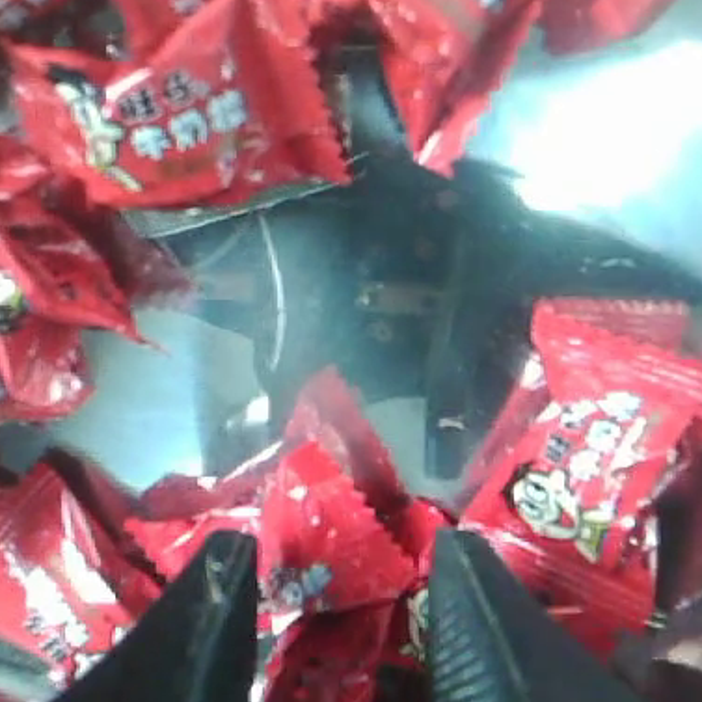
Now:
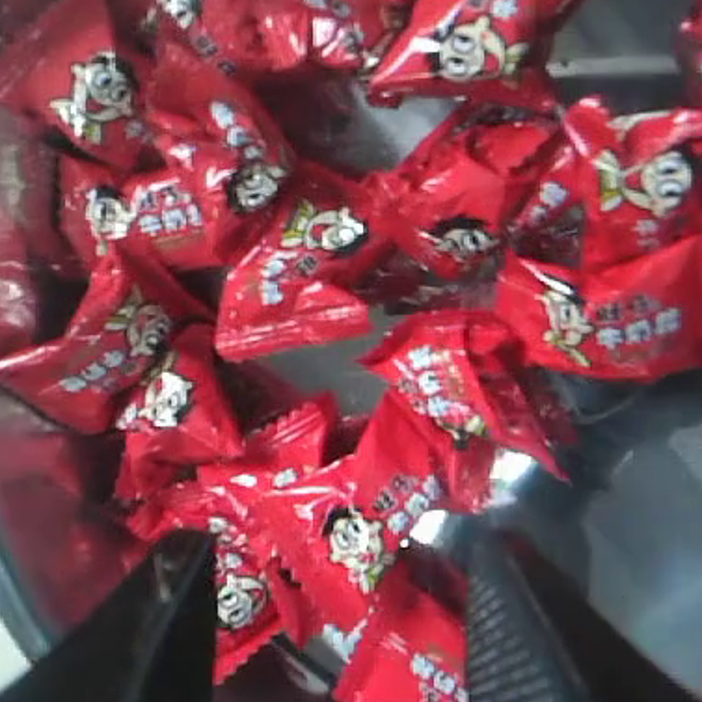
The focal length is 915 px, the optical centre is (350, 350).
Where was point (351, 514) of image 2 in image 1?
out of view
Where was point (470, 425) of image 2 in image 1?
[0, 296]
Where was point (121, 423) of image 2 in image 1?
out of view
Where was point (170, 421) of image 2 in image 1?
out of view
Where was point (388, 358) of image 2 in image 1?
out of view
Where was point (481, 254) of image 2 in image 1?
out of view
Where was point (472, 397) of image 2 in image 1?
out of view
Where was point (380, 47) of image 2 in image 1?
out of view
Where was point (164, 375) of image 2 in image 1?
out of view
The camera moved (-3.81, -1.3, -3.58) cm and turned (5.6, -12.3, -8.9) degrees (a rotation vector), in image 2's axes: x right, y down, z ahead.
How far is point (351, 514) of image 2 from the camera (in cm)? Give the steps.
In image 1: out of view, so can't triangulate
Depth by eye: about 16.6 cm
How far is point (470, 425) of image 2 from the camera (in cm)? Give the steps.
In image 1: (0, 296)
Lens distortion: small
With the camera's turn undone = (0, 296) rotated by (-5.6, 12.3, 8.9) degrees = (216, 350)
Shift in x = 216 - 470 = -254 px
Pixels from centre = 216 - 350 = -134 px
Depth = (focal length * move right - pixels from centre * move ahead) / shift = (915 * (-3.81) - (-134) * (-3.58)) / (-254) = (-3486.15 - 479.72) / (-254) = -3965.87 / (-254) = 15.6 cm
